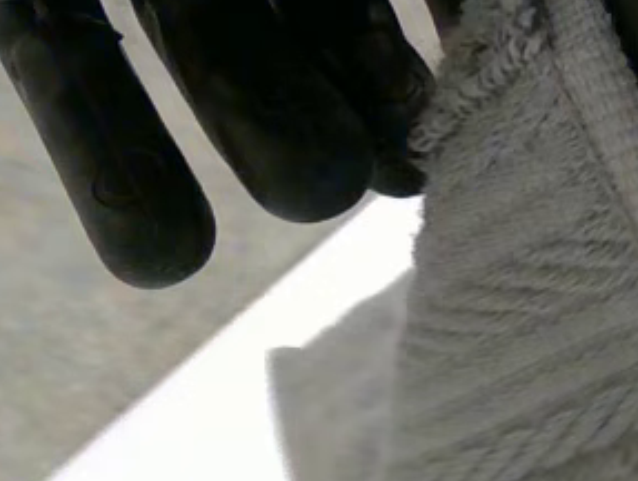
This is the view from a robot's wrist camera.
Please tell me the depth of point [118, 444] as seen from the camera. 0.572 m.
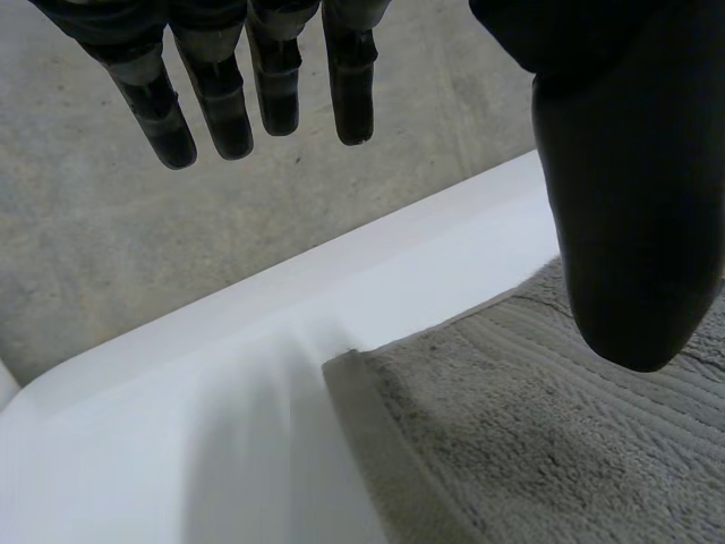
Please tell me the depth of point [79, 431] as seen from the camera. 0.305 m.
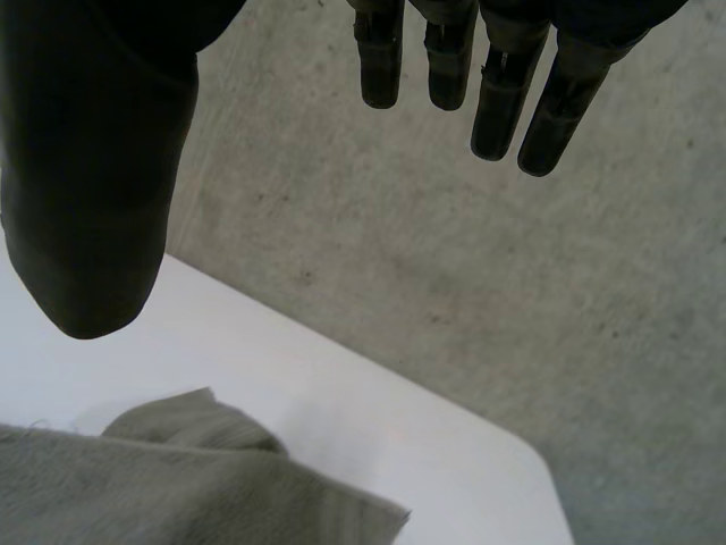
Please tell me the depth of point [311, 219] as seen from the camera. 0.659 m.
